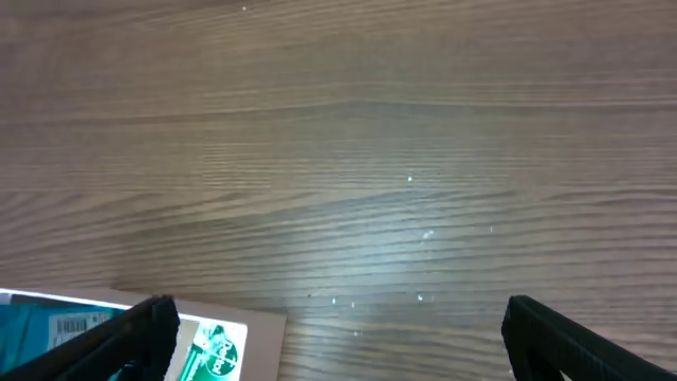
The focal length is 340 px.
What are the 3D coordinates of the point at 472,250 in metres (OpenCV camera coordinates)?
(0.123, 0.055, 0.309)

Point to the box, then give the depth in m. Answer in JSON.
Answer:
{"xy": [254, 341], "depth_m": 0.228}

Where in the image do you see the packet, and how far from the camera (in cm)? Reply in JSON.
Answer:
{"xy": [212, 349], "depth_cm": 28.0}

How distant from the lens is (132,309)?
8.1 centimetres

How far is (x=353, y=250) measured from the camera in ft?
1.056

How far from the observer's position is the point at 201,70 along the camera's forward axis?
40.6 cm

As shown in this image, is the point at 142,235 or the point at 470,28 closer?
the point at 142,235

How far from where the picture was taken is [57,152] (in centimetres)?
39.5

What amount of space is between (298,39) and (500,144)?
252mm

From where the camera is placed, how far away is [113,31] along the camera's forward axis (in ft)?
1.451

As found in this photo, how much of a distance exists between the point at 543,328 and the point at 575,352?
0.010m

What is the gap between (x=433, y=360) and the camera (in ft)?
0.940

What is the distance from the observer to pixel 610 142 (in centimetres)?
32.1

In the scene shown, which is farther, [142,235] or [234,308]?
[142,235]

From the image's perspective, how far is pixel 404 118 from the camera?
0.355 m

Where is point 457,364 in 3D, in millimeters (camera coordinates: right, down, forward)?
(102, 146, 284)

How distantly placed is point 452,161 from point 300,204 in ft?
0.507

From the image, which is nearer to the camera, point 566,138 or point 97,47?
point 566,138

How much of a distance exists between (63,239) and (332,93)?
1.071ft
